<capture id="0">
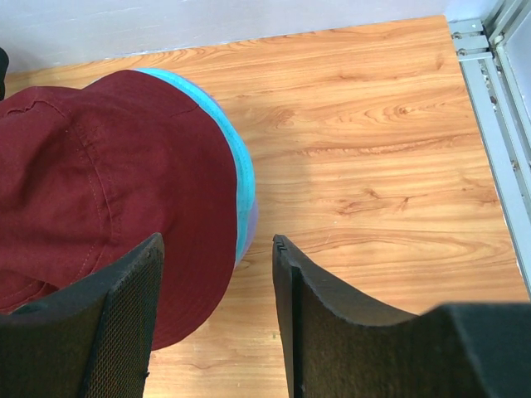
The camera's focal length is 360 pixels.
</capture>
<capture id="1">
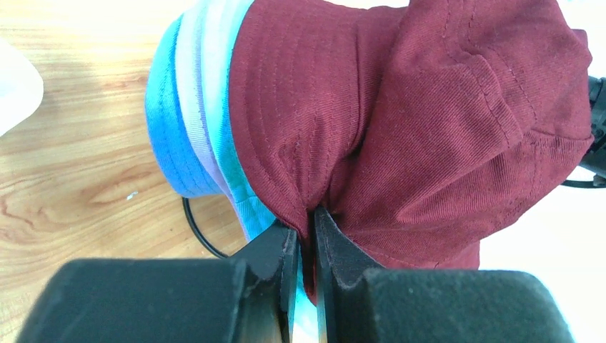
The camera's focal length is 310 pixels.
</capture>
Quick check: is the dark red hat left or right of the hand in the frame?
Right.
